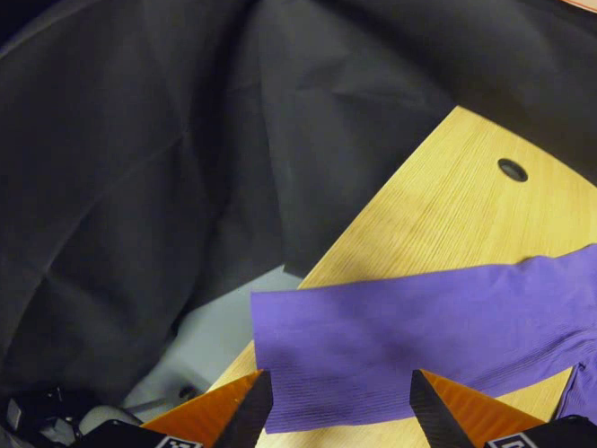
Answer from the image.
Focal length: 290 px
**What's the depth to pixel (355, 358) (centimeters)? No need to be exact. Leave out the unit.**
19

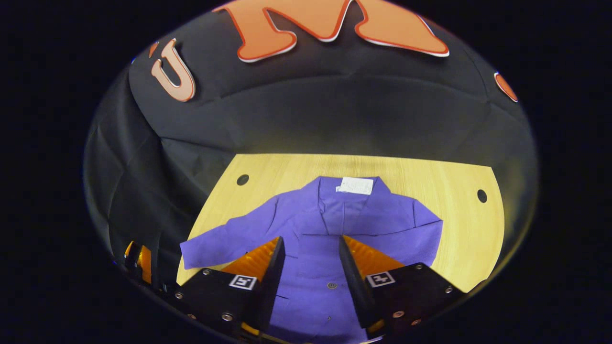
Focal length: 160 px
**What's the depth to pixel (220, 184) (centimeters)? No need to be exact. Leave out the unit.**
59

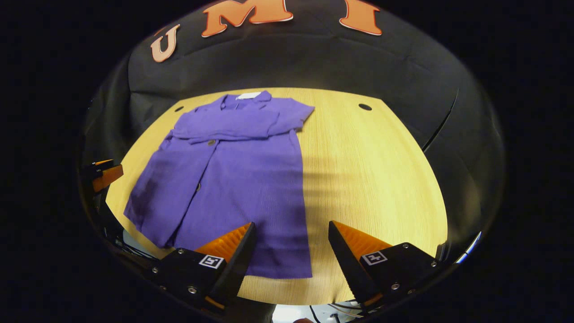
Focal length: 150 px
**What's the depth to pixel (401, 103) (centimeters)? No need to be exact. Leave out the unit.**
49

